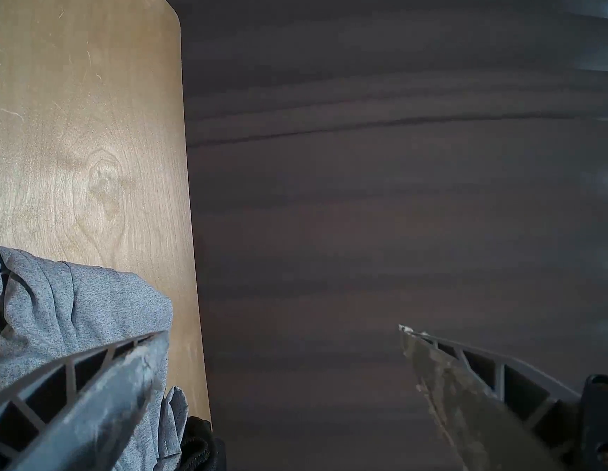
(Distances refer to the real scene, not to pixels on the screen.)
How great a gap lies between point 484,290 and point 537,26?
794 millimetres

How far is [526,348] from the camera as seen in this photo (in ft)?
3.10

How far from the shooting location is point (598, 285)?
91.4 cm

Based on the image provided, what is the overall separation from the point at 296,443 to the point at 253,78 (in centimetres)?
111.1

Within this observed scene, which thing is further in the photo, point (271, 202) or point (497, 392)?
point (271, 202)

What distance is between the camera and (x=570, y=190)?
0.91m

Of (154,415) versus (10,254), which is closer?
(10,254)

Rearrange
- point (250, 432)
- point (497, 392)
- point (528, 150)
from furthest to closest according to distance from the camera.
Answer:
1. point (250, 432)
2. point (528, 150)
3. point (497, 392)

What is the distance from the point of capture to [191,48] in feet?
3.27

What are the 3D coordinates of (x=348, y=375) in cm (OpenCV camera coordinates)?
(13.4, 41.1, 98.6)

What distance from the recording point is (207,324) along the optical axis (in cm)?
103.5

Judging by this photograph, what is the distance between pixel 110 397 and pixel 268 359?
1.00 metres

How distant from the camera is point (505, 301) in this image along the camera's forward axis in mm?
946

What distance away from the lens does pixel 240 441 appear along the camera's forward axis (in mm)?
1027

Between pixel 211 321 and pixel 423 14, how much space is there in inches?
43.26

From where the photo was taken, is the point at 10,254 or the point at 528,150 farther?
the point at 528,150

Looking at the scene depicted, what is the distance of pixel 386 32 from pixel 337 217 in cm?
54.6

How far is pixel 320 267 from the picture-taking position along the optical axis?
0.99 meters

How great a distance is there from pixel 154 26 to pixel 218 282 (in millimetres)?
748

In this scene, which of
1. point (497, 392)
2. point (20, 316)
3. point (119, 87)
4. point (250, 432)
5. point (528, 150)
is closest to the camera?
point (497, 392)

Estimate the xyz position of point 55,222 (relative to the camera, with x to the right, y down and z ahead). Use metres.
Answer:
(-0.195, -0.010, 0.247)

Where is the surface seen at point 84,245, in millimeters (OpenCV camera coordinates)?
(-190, 8, 277)

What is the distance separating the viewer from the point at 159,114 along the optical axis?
1.372 ft
